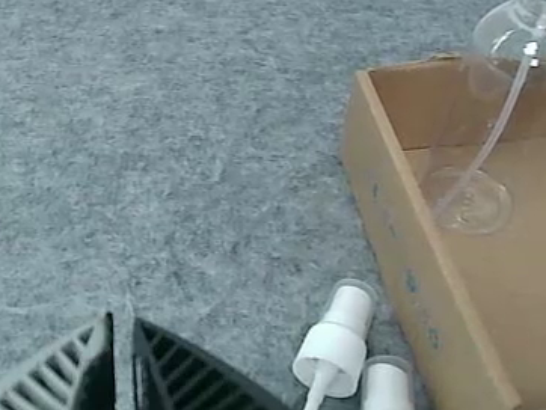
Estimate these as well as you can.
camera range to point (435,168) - 31.3 centimeters
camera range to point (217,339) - 25.5 centimeters
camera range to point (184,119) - 33.4 centimeters
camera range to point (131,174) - 30.8 centimeters
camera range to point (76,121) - 32.8 centimeters
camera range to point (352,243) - 29.2 centimeters
